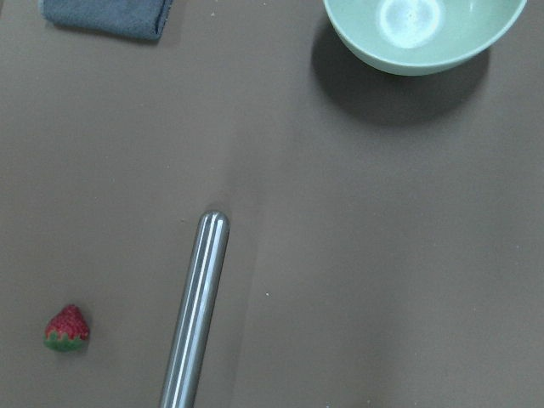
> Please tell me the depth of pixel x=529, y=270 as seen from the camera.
27.9 centimetres
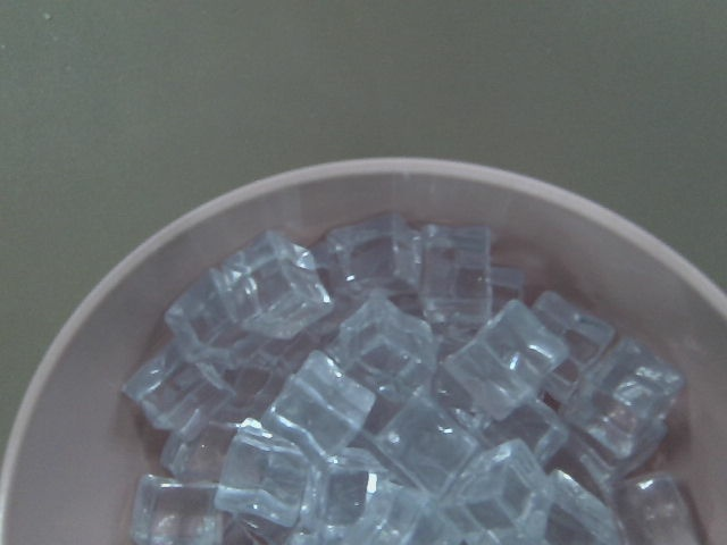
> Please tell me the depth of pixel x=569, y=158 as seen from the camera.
20.8 centimetres
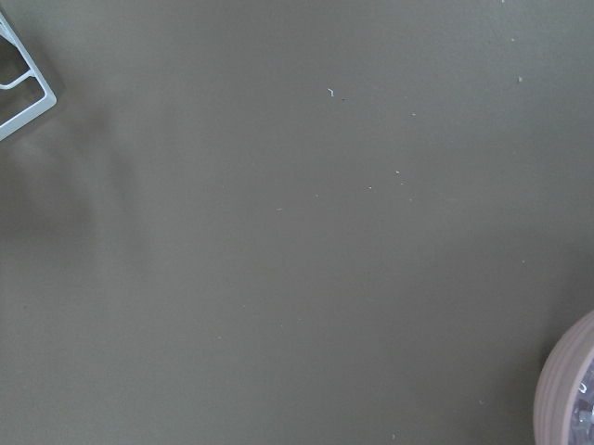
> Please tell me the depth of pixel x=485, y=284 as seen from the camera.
34.5 centimetres
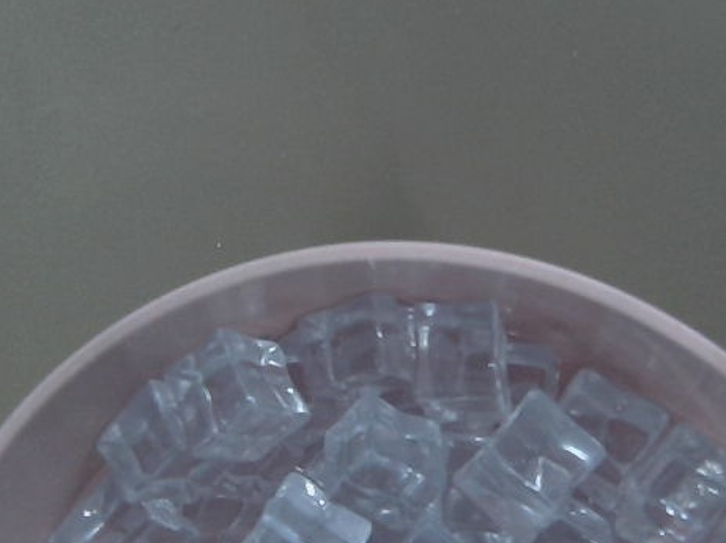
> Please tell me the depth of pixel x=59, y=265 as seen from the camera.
25.1 centimetres
